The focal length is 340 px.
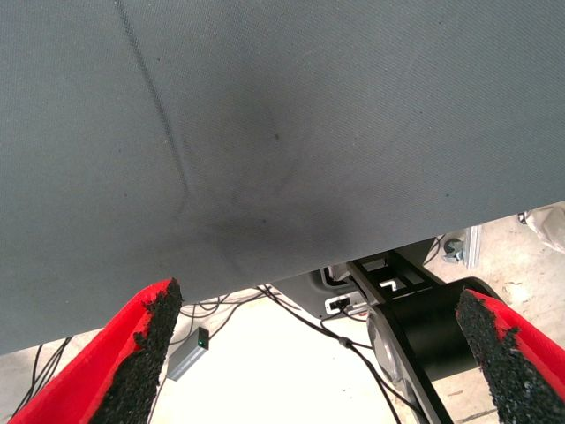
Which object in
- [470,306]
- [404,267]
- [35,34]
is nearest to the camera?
[470,306]

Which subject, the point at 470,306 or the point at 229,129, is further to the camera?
the point at 229,129

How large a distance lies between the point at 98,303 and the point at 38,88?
106 millimetres

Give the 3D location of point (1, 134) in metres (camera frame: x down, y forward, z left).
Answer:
(-0.032, 0.136, 0.115)

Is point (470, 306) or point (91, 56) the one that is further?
point (91, 56)

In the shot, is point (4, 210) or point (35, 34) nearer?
point (35, 34)

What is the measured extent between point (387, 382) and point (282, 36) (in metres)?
0.579

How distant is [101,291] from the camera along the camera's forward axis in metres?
0.175

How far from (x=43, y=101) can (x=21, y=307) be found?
0.351 feet

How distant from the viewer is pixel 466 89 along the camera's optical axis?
0.520 feet

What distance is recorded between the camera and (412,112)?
0.524 feet

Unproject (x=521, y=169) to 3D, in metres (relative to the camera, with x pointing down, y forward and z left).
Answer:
(-0.025, 0.183, -0.125)

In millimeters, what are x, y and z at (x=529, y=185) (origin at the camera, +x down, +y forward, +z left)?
(-16, 188, -133)

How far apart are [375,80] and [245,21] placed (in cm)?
6.0

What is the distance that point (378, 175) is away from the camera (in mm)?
172

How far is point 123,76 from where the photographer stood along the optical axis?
5.24 inches

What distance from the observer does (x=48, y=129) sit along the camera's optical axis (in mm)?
138

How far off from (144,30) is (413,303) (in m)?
0.466

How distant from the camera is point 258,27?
0.133 meters

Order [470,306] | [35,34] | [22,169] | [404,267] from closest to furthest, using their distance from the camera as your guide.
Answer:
[470,306] → [35,34] → [22,169] → [404,267]

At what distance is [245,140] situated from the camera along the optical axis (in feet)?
0.502

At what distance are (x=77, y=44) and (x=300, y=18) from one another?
0.085 meters

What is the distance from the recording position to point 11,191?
0.147m
